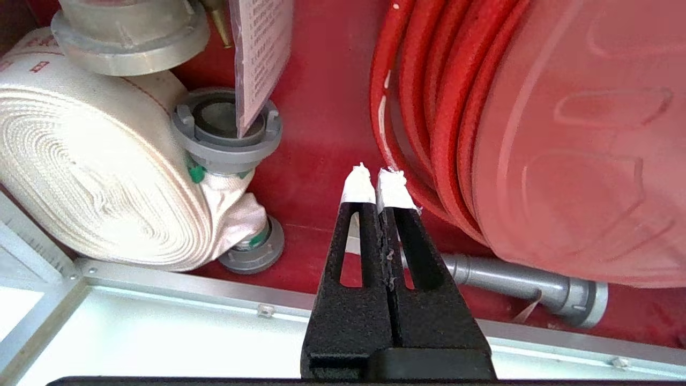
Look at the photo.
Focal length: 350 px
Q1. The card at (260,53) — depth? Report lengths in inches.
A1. It's about 8.8 inches away.

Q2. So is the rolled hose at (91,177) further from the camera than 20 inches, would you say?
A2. No

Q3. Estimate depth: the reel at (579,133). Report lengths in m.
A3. Roughly 0.207 metres from the viewpoint.

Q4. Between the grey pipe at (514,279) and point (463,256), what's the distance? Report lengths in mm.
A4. Estimated: 76 millimetres.

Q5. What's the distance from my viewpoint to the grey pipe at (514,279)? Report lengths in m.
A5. 0.505 metres.

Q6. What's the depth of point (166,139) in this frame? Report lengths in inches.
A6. 13.2 inches or so.

